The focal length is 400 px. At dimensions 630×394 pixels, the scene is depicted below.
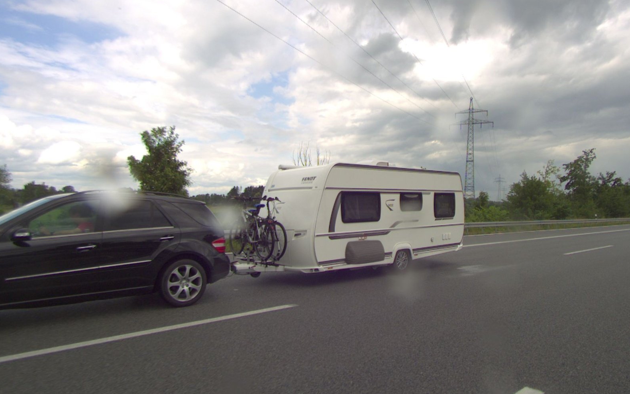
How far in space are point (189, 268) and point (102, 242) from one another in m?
1.27

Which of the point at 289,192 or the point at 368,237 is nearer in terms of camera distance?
the point at 368,237

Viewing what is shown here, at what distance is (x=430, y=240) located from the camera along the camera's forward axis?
33.0 ft

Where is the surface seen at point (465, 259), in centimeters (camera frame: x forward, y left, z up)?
(1179, -456, -180)

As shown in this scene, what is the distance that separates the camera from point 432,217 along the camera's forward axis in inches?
399

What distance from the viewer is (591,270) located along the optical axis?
972 cm

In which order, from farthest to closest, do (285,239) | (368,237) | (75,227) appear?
(368,237) → (285,239) → (75,227)

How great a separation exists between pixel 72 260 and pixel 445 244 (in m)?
8.48

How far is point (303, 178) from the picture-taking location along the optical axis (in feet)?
30.2

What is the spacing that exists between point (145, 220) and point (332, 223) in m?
3.52

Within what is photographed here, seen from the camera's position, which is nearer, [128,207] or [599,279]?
[128,207]

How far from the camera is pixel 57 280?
16.7 ft

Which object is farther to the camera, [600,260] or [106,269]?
[600,260]

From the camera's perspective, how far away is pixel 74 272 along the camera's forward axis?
5335mm

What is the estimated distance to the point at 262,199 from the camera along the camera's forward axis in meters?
8.57

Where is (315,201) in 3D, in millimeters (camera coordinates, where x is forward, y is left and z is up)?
(8335, -6, -91)

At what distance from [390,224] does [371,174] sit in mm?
1268

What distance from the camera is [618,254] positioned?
13065mm

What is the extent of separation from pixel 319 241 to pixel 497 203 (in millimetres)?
36895

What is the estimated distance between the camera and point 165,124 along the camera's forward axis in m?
21.3

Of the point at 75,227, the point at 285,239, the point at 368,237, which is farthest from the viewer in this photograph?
the point at 368,237

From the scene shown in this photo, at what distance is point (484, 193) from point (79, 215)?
4353cm

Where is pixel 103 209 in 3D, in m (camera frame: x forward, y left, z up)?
(5.70, 3.01, -0.17)
